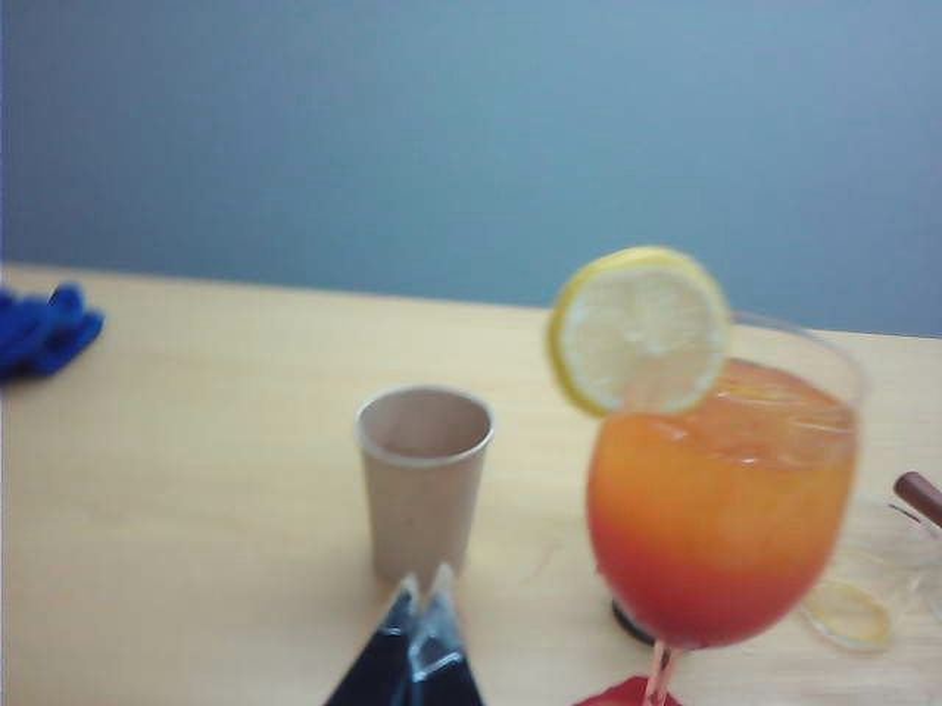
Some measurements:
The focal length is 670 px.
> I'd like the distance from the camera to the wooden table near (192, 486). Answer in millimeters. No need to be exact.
438
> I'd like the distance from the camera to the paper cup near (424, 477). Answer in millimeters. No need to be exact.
325
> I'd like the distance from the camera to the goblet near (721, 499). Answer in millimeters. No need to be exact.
178
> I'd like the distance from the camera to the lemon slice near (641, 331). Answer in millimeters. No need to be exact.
190
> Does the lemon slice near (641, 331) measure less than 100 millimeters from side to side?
yes
